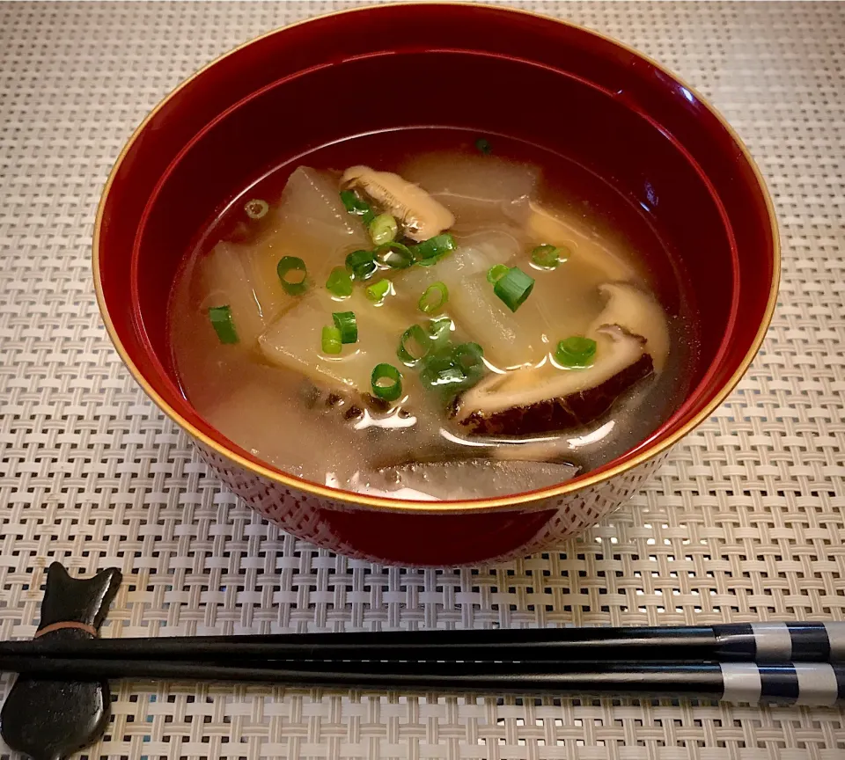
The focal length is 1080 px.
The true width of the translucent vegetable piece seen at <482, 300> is two centimetres.
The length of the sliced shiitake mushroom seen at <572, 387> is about four centimetres.
